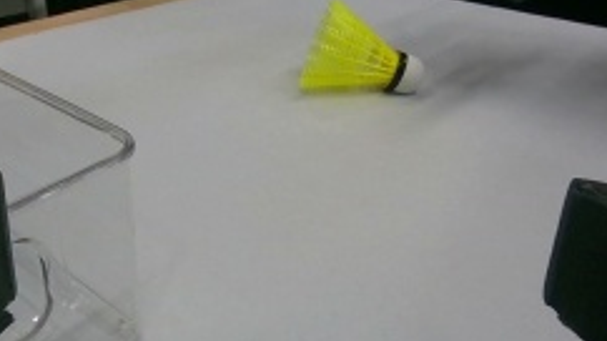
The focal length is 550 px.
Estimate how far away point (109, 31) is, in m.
0.48
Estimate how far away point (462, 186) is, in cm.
28.4
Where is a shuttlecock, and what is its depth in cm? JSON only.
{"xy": [352, 63], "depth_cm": 36.4}
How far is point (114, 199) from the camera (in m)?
0.15
